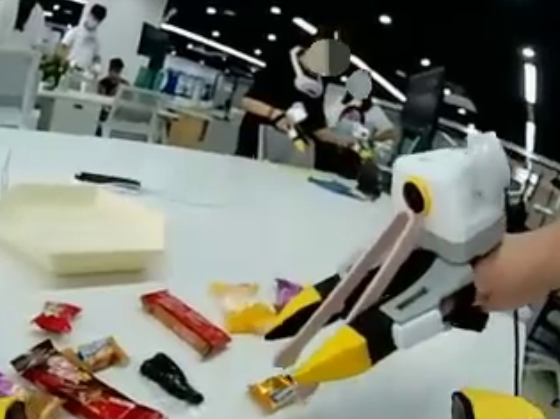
What's the camera depth reading for the spot at pixel (488, 279)? Roughly is fine.
Answer: 23 cm
how far between the spot at pixel (4, 94) and the spot at pixel (86, 226)
Roughly is fine.
Answer: 154 cm
Please compare the spot at pixel (132, 283) and the spot at pixel (4, 94) and say which is nearer to the camera.
Answer: the spot at pixel (132, 283)
